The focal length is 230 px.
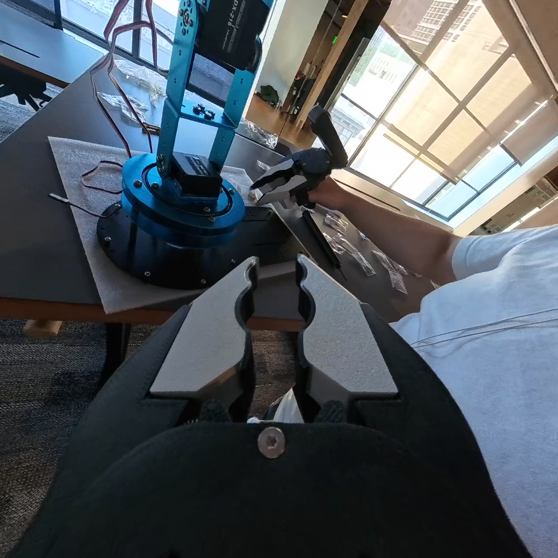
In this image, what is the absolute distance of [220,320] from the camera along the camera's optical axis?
3.43 inches

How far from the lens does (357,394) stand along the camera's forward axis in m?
0.063

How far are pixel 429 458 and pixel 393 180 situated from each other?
5.588 m

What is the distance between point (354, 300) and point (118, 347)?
3.616 ft

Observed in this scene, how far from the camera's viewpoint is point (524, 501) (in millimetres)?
144

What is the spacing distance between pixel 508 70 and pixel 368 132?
2073 mm

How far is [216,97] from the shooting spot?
2127mm

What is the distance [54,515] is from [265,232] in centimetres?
36.5

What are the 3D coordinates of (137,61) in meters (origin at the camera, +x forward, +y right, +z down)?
(2.650, -1.597, -2.463)

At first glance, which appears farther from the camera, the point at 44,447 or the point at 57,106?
the point at 44,447

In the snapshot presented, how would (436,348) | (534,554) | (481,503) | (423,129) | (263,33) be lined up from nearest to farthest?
1. (481,503)
2. (534,554)
3. (436,348)
4. (263,33)
5. (423,129)

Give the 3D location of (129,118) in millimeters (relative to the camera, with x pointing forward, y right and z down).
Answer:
(426, -271, -293)

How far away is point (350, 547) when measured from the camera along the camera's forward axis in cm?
3.8

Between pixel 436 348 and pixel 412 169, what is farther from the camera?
pixel 412 169

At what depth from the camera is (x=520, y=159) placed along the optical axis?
4729 millimetres

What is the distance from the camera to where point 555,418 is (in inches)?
6.20

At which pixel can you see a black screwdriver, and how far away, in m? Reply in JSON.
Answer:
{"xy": [323, 241], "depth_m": 0.463}

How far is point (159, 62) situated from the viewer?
8.999ft
